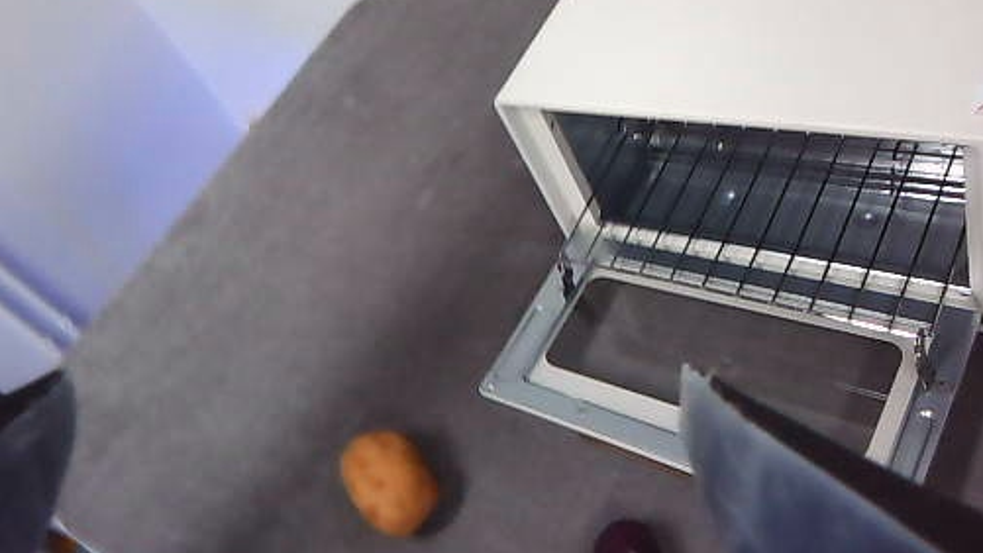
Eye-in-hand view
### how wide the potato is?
0.060 m

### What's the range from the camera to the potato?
0.636 m

